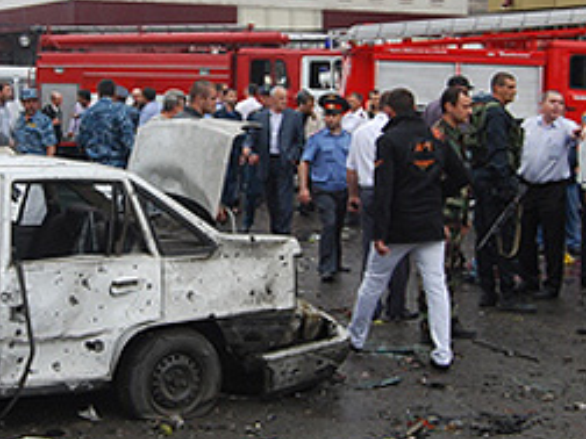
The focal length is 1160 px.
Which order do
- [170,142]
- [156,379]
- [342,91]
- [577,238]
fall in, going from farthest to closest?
[342,91], [577,238], [170,142], [156,379]

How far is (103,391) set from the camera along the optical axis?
7087 millimetres

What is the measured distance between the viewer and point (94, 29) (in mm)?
39968

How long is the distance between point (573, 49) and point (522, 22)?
354 cm

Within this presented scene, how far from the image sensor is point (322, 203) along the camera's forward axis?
11.4 metres

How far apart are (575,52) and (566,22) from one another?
289 centimetres

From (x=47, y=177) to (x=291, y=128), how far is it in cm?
590

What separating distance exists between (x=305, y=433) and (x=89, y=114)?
7.87 m

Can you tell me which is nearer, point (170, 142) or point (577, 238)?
point (170, 142)

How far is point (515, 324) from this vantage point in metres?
10.1

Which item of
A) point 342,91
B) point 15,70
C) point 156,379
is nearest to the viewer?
point 156,379

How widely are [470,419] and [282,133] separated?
5603mm

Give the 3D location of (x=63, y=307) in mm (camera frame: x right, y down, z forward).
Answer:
(-1265, 492, 6349)

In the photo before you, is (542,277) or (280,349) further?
(542,277)

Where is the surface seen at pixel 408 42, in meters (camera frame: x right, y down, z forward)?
(2.09, -3.24, 21.38)

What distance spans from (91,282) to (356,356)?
105 inches

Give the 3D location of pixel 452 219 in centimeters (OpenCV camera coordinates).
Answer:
(132, -1, 996)

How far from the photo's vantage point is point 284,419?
6927mm

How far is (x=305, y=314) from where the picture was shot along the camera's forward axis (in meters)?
7.55

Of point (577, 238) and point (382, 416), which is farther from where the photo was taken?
point (577, 238)

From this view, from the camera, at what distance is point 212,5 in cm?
4652

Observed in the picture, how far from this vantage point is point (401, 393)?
25.0 feet

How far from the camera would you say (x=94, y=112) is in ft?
44.9
